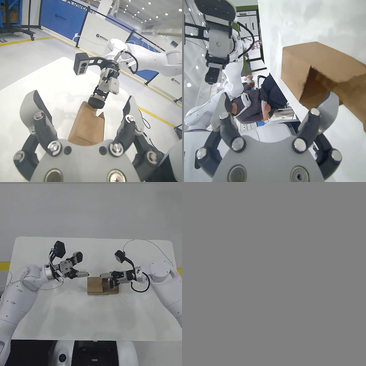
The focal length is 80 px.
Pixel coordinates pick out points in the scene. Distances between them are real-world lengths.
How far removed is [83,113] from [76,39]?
324.3 centimetres

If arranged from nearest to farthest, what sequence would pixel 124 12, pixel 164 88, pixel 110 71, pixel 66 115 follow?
pixel 110 71, pixel 66 115, pixel 164 88, pixel 124 12

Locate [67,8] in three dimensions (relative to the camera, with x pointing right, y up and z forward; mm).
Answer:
(-703, 2521, 2363)

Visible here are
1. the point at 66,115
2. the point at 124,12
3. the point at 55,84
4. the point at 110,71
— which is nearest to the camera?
the point at 110,71

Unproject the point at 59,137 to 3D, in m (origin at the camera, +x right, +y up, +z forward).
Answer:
(-0.099, -0.143, 0.245)

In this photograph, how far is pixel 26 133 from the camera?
21.1cm

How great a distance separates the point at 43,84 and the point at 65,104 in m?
0.14

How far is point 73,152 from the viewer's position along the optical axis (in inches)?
2.14

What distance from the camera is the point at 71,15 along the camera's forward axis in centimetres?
245.5

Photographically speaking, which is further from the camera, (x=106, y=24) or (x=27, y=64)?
(x=106, y=24)

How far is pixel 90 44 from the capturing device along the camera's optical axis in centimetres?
286.9

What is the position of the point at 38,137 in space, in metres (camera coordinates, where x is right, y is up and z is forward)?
(-0.041, -0.037, 0.061)

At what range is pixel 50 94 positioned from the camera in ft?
1.12

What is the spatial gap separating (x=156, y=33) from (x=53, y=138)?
675.4 cm

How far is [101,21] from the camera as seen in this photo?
2391 millimetres

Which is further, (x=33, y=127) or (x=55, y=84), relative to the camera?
(x=55, y=84)

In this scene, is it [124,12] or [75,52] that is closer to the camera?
[75,52]

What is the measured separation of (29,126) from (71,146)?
49 millimetres

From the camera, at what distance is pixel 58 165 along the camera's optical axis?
4.7cm

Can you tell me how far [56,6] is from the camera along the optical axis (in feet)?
7.79

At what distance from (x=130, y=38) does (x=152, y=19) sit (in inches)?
155.69

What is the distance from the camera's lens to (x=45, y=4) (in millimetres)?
2381

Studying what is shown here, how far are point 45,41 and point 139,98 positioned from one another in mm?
3014
